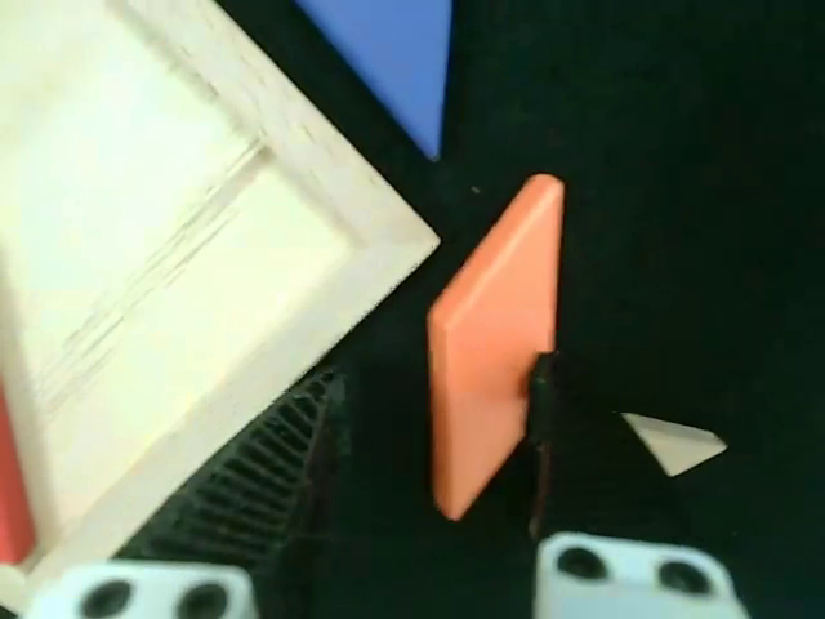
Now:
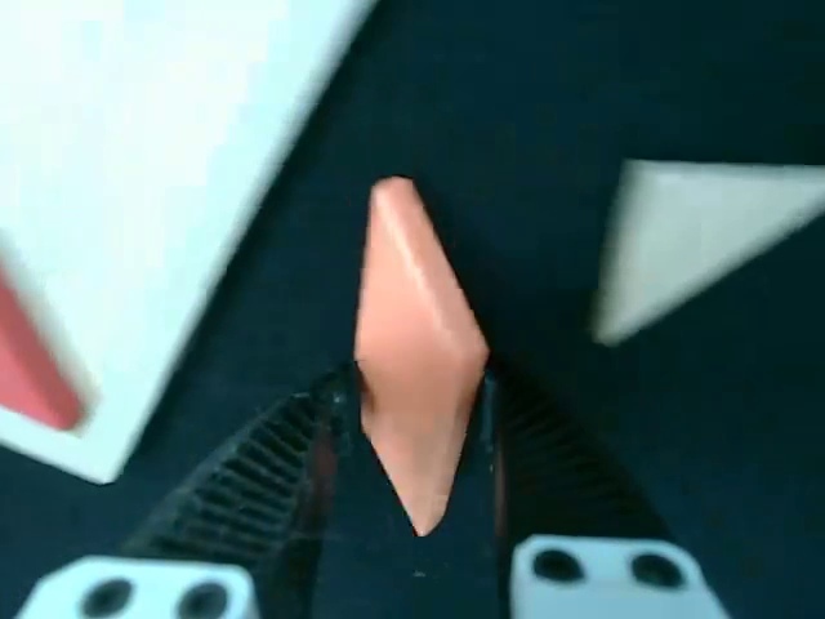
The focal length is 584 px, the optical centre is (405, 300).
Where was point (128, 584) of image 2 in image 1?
on the gripper
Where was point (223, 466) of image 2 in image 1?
on the gripper
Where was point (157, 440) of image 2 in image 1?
hidden
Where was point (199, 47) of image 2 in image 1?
[279, 248]
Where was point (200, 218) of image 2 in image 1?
[231, 382]
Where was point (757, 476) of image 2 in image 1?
out of view
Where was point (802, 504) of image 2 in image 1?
out of view
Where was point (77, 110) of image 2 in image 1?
[148, 270]
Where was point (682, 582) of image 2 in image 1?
on the gripper
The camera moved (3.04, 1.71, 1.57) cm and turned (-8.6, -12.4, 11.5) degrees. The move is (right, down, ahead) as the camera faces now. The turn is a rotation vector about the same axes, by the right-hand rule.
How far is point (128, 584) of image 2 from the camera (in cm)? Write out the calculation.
In image 1: it moves with the camera, so can't triangulate
Estimated depth ≈ 7.5 cm
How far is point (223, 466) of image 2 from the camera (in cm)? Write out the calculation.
In image 1: it moves with the camera, so can't triangulate
Estimated depth ≈ 9.6 cm
